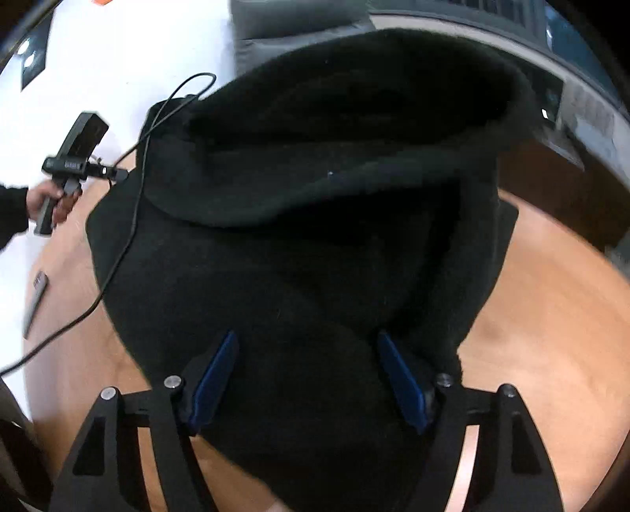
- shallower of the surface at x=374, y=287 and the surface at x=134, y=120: The surface at x=374, y=287.
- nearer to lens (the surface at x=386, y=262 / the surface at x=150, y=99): The surface at x=386, y=262.
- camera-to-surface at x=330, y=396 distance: 9.7 cm.
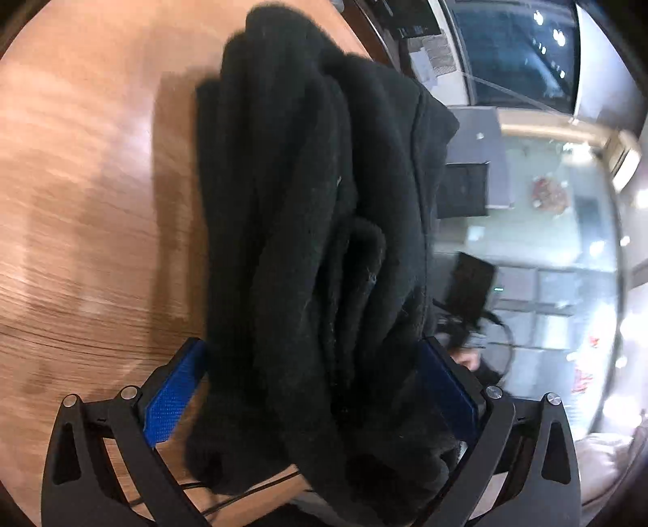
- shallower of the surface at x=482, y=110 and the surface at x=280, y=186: The surface at x=280, y=186.
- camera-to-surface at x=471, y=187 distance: 122.2 cm.
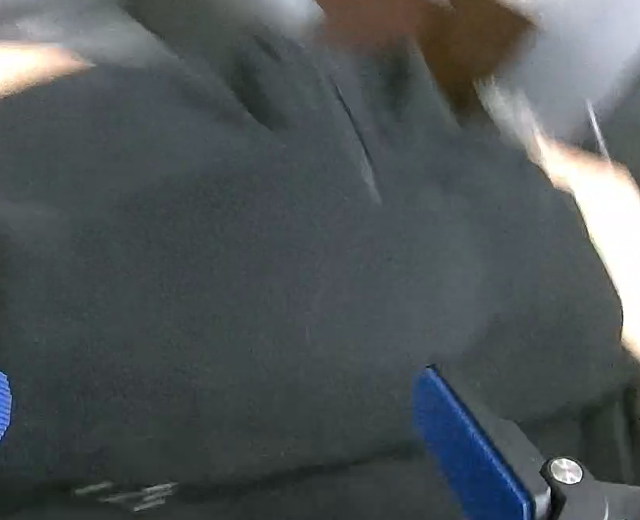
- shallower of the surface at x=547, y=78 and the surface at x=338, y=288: The surface at x=338, y=288.
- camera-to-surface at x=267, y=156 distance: 31.2 cm.
